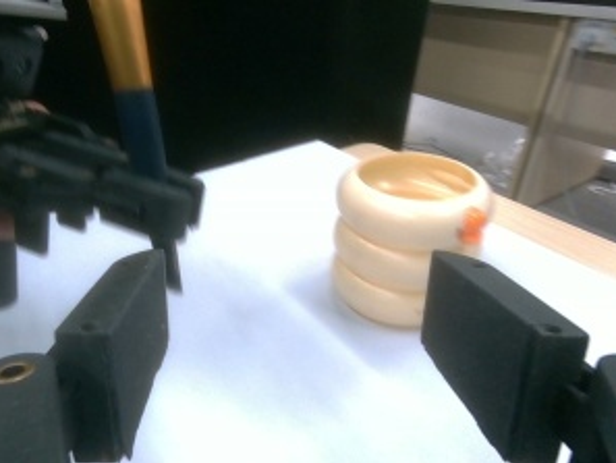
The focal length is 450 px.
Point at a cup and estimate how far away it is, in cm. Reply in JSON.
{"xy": [403, 216], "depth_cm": 27.5}
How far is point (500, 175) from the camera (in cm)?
200.9
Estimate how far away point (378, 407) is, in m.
0.271
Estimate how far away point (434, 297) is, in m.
0.097
